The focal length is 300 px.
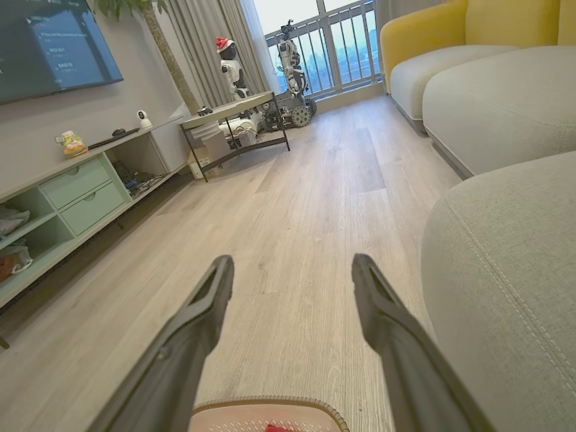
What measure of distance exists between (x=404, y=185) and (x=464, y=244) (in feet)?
3.241

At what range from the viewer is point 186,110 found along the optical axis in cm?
311.1

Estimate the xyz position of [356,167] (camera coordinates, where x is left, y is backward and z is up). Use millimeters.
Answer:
(-389, -1697, 272)

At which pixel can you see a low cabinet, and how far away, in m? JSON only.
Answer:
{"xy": [26, 221], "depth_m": 1.425}

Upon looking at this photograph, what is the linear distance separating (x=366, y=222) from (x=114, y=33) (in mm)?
2863

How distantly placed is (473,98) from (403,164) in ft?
1.937

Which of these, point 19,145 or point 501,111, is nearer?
point 501,111

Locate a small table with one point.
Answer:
(231, 110)

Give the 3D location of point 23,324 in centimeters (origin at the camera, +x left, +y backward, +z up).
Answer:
(117.3, -130.9, -48.3)

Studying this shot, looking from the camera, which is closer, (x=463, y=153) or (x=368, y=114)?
(x=463, y=153)

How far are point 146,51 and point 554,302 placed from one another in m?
3.584

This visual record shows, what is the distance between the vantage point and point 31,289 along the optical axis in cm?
162.3

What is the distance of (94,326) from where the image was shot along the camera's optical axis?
110.9 centimetres

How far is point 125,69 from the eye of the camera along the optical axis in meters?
2.634

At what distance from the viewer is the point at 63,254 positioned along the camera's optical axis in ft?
4.703

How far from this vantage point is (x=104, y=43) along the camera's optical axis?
2.380 m

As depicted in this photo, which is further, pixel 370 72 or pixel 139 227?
pixel 370 72

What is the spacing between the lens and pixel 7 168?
158.7cm

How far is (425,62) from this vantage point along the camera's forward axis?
1.898m
